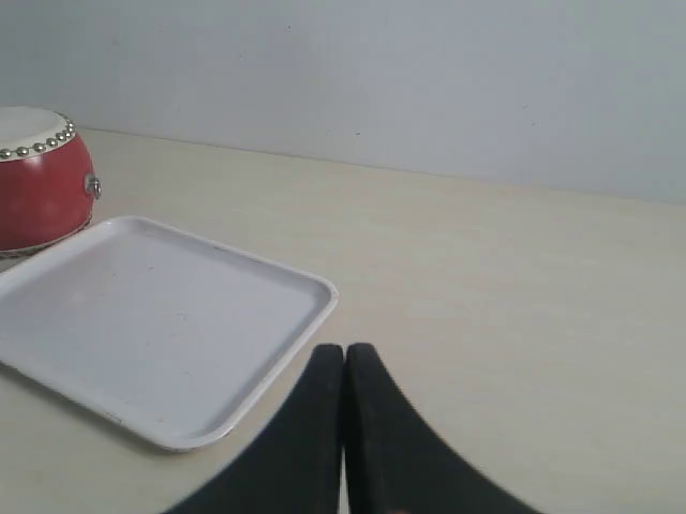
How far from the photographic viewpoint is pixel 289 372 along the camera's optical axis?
369 millimetres

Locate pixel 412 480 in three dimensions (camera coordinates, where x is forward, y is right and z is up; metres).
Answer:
(0.068, 0.009, -0.031)

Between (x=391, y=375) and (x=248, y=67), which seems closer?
(x=391, y=375)

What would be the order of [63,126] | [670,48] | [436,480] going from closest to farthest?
[436,480]
[63,126]
[670,48]

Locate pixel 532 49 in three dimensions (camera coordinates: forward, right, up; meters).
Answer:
(0.579, 0.207, 0.204)

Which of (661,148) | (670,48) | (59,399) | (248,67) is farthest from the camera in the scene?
(248,67)

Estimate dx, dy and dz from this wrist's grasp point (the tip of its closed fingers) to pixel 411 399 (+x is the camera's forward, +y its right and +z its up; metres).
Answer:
(0.232, 0.045, -0.075)

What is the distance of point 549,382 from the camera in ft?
1.222

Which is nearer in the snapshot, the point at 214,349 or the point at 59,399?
the point at 59,399

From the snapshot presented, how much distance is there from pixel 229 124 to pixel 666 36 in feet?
1.692

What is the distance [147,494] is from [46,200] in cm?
27.9

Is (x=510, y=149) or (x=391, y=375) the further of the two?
(x=510, y=149)

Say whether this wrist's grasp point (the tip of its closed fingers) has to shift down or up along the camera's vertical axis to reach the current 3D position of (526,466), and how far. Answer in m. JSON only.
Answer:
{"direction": "down", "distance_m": 0.101}

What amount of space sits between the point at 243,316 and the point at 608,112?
0.458 metres

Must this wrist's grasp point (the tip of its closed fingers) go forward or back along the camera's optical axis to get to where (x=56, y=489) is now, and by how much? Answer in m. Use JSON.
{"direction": "forward", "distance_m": 0.168}

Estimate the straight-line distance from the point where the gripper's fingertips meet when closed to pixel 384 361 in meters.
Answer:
0.269

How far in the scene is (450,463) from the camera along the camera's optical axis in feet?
0.239

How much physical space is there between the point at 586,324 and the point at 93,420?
14.47 inches

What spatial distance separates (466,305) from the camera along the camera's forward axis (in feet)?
1.455

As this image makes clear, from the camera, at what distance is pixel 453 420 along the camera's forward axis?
0.339 metres

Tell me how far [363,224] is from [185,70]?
33.5 centimetres

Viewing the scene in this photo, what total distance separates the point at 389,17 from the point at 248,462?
0.601m

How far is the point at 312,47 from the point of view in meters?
0.639

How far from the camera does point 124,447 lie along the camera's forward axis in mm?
313

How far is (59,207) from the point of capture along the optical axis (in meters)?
0.465

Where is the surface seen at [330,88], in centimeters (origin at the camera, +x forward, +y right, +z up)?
(65.9, -1.3, 18.5)

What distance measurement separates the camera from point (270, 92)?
0.683m
